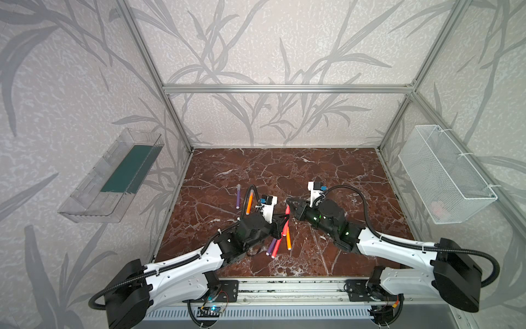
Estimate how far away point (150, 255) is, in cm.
88.4
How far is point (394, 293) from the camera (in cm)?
61.6
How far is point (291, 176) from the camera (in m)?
1.103
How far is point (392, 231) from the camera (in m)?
0.907
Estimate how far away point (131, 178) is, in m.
0.629
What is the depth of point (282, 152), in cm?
121.6
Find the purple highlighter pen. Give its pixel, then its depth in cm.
(238, 204), 97.7 cm
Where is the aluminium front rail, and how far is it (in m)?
(251, 291), 0.764 m
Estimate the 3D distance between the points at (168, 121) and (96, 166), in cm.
47.5
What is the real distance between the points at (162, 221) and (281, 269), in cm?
62.1
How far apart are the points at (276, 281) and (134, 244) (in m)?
0.587
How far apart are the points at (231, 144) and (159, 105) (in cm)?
43.5
